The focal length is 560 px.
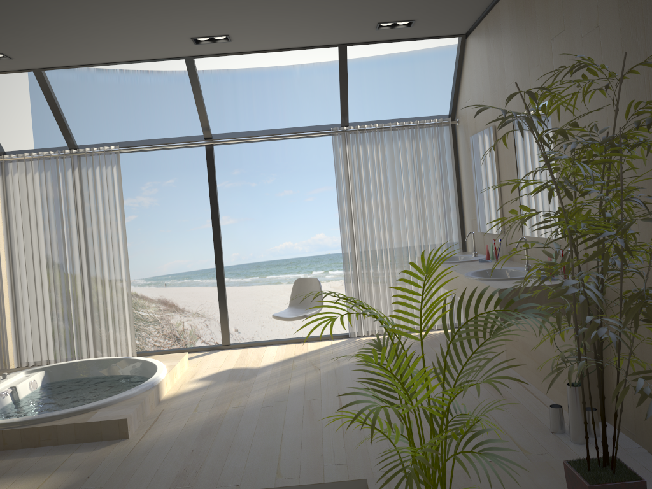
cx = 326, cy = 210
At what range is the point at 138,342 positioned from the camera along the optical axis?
48.6 feet

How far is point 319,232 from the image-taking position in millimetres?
15925

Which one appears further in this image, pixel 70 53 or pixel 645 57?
pixel 70 53

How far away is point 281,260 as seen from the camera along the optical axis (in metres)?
15.9

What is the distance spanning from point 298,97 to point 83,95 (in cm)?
565

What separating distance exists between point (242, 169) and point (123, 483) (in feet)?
43.7

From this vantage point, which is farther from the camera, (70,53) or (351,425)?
(70,53)

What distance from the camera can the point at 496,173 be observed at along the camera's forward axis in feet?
14.7

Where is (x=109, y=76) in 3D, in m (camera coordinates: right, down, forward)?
(-5.67, -3.51, 14.78)

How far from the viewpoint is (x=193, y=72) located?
16.8 ft

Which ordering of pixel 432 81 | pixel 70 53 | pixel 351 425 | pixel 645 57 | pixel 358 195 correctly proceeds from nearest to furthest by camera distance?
pixel 645 57, pixel 351 425, pixel 70 53, pixel 358 195, pixel 432 81

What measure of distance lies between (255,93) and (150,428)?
1321cm

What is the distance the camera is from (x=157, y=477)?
2.88 metres

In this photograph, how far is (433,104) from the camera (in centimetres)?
1545

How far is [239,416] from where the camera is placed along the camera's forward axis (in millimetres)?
3676

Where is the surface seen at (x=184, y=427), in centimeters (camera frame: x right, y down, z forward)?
(-89, 137, 355)

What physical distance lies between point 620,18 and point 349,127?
3.15 metres

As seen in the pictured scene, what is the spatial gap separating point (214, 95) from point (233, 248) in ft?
14.1

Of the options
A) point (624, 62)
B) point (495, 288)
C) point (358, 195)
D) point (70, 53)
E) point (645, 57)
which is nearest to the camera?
point (624, 62)

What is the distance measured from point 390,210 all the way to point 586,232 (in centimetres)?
368

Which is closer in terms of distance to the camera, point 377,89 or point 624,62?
point 624,62

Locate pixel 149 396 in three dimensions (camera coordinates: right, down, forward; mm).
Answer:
(-1222, 1289, 3913)

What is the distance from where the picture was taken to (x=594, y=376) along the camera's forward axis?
308 cm
